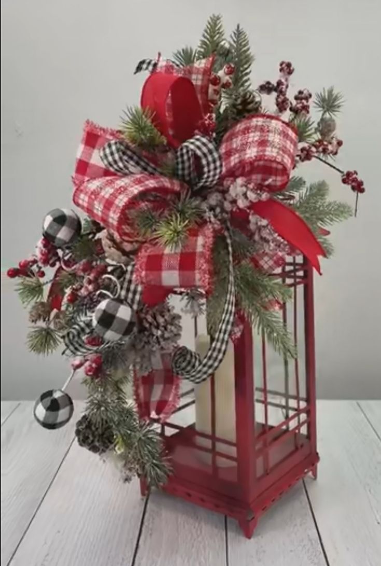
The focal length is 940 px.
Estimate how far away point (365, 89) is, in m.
1.22
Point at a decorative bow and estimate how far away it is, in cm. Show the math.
Location: (195, 168)
Opposite edges: (164, 417), (192, 66)
Apparent size = √((192 - 164)² + (417 - 66)²) = 352 px
True size ≈ 48.2 cm
Distance from the camera = focal length × true size / apparent size = 940 × 48.2 / 352 = 128.7 cm
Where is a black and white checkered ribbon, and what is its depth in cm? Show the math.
Location: (219, 343)
Opposite edges: (192, 381), (229, 233)
Apparent size = √((229 - 192)² + (381 - 233)²) = 153 px
True size ≈ 21.7 cm
Distance from the camera = focal length × true size / apparent size = 940 × 21.7 / 153 = 133.3 cm
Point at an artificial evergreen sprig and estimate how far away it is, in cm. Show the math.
Location: (127, 431)
Opposite edges: (92, 379), (163, 482)
Apparent size = √((163 - 92)² + (482 - 379)²) = 125 px
True size ≈ 18.0 cm
Distance from the camera = focal length × true size / apparent size = 940 × 18.0 / 125 = 135.4 cm
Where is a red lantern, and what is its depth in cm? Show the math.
Location: (256, 421)
Opposite edges: (211, 509), (310, 267)
Apparent size = √((310 - 211)² + (509 - 267)²) = 261 px
True size ≈ 40.9 cm
Distance from the camera = focal length × true size / apparent size = 940 × 40.9 / 261 = 147.3 cm
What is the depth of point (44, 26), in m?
1.52
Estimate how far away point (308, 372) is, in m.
1.47
